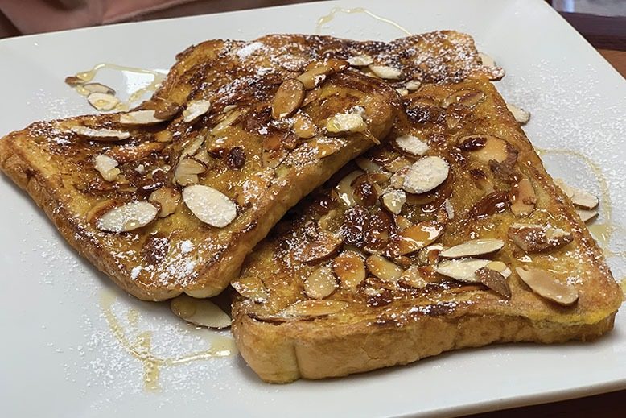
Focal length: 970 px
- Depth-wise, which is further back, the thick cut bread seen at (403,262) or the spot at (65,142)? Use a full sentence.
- Of the thick cut bread seen at (403,262) and the spot at (65,142), the one with the larger depth is the spot at (65,142).
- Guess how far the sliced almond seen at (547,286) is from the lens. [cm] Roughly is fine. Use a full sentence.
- From the viewpoint of this photo, the sliced almond seen at (547,286) is 28 cm away.
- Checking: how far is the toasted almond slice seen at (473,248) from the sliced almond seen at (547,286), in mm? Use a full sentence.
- In the real scene, the toasted almond slice seen at (473,248) and the sliced almond seen at (547,286) are separated by 25 mm, point to point.
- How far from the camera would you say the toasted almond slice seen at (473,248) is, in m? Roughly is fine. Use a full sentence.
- The estimated depth of the toasted almond slice seen at (473,248) from the camera is 0.29 m.
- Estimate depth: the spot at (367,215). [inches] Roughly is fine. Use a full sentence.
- Seen from the camera, the spot at (367,215) lies at a depth of 12 in.
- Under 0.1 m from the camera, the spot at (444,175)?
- No
